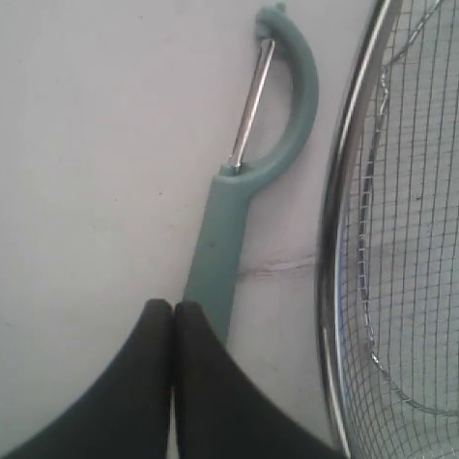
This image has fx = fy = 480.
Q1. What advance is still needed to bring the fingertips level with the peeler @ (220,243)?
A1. The peeler @ (220,243): 7.6 cm.

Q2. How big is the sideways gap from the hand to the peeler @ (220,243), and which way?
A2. 1.9 cm right, approximately.

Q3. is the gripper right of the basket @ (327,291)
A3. no

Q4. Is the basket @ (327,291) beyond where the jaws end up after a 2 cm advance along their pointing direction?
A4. yes

